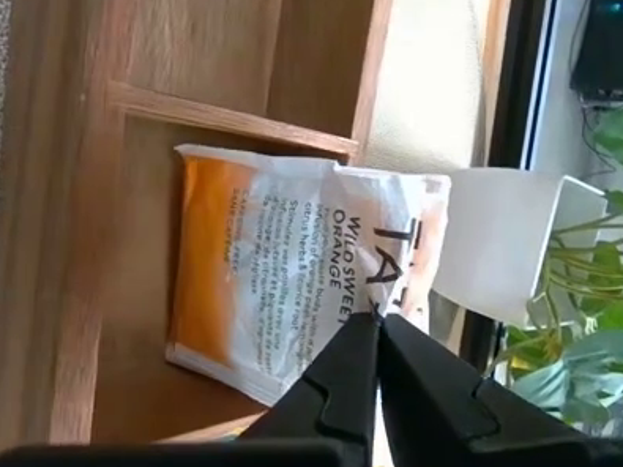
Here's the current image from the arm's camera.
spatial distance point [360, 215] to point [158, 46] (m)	0.076
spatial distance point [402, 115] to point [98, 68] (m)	0.161
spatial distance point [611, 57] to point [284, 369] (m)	2.496
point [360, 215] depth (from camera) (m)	0.110
